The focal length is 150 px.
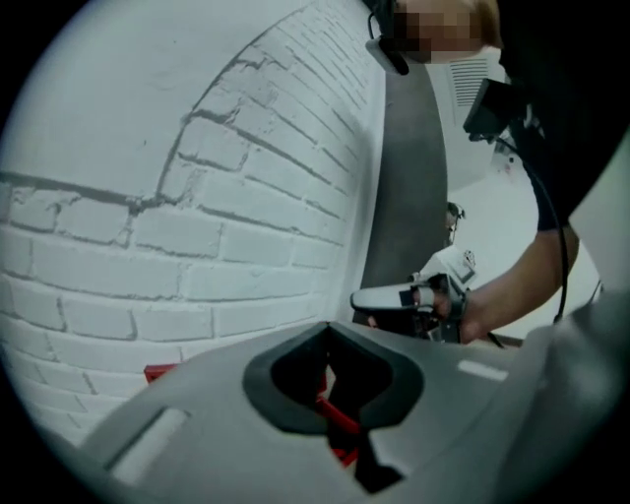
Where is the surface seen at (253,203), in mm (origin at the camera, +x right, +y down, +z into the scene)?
(-98, -72, 212)

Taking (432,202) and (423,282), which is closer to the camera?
(423,282)

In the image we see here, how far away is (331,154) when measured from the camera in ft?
1.032

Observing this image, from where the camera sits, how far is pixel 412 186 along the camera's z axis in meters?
0.350

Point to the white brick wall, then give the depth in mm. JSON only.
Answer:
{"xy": [198, 198], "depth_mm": 154}

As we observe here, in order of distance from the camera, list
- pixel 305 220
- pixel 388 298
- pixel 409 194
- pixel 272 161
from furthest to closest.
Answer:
1. pixel 409 194
2. pixel 305 220
3. pixel 272 161
4. pixel 388 298

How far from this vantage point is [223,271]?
0.635 feet

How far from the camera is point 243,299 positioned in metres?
0.221

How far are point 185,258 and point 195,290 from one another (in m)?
0.047

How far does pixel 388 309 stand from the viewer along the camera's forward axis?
0.510ft

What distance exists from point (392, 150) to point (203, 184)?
51.5 centimetres

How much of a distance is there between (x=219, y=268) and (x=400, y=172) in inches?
19.64

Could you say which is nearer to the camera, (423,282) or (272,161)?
(423,282)

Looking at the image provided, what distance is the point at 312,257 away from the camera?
1.066 ft

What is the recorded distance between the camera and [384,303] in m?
0.158

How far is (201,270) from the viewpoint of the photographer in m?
0.170

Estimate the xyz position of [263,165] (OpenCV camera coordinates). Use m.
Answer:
(-0.087, -0.135, 0.211)

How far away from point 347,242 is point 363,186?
0.599 ft
